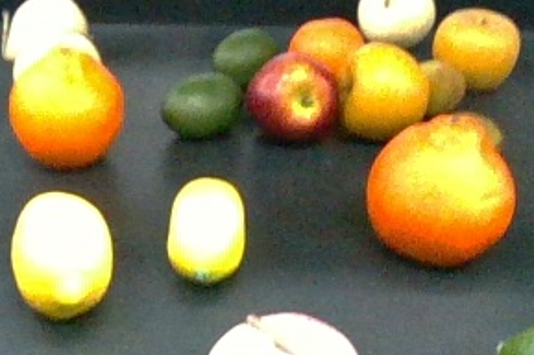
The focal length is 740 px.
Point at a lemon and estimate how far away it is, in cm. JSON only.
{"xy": [61, 244], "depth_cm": 46.0}
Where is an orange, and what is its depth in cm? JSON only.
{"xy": [440, 193], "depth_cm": 49.1}
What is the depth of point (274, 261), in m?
0.53
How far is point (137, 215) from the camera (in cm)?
58.4
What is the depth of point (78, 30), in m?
0.83
